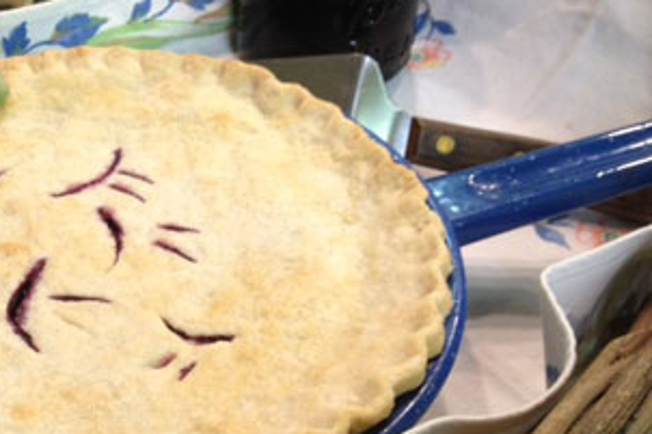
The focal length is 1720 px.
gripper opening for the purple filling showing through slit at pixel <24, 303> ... 0.8 centimetres.
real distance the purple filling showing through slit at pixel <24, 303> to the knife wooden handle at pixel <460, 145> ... 22.0 centimetres.
